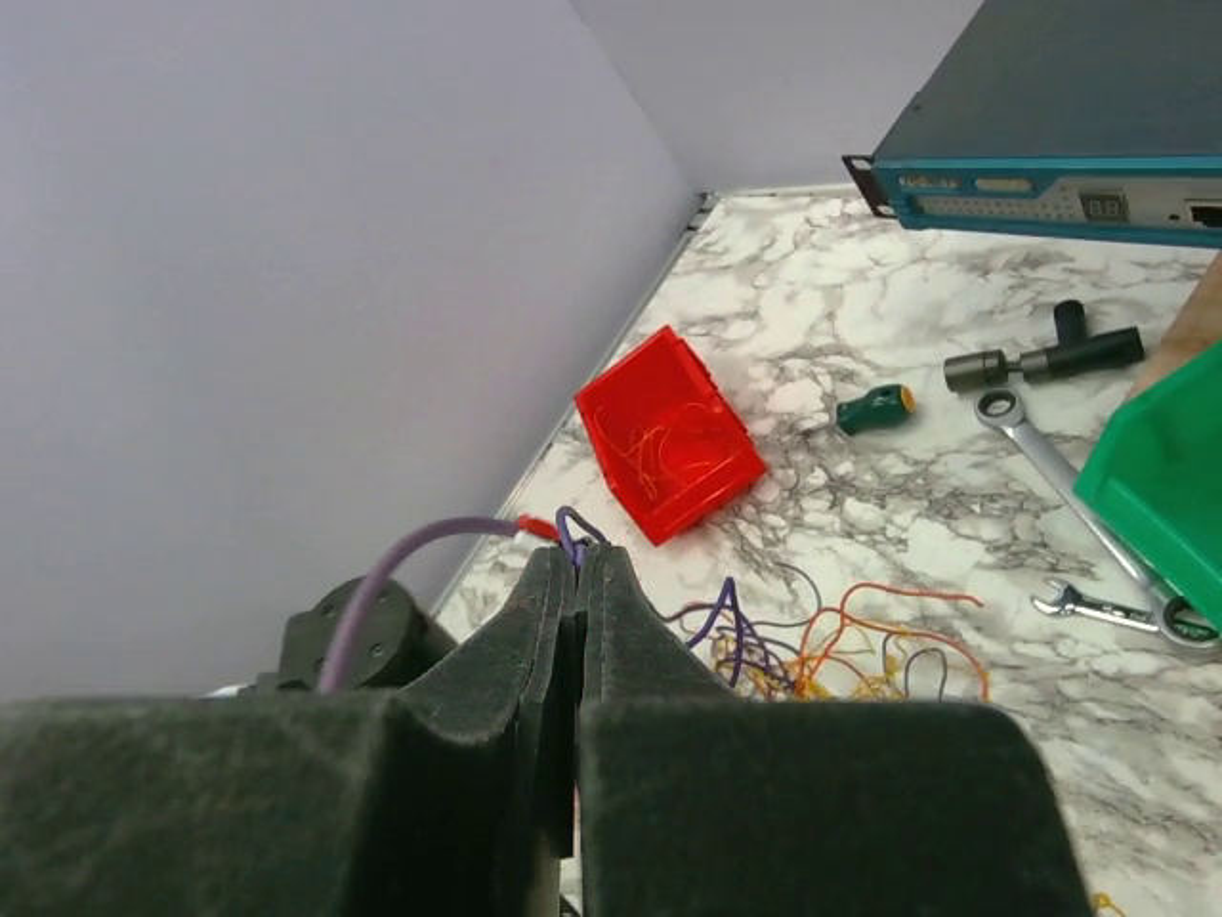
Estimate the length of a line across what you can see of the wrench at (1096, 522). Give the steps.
Actual size ≈ 20.7 cm
Opposite edges: (985, 392), (1177, 618)
Size in the image = √((1177 − 985)² + (618 − 392)²) = 297 px
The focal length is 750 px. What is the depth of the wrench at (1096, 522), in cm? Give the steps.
Distance = focal length × actual size / size in the image = 750 × 20.7 / 297 = 52.3 cm
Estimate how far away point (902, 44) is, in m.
0.634
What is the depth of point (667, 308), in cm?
87.7
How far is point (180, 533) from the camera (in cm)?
69.2
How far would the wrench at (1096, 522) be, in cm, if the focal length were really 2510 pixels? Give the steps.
Distance = focal length × actual size / size in the image = 2510 × 20.7 / 297 = 174.9 cm
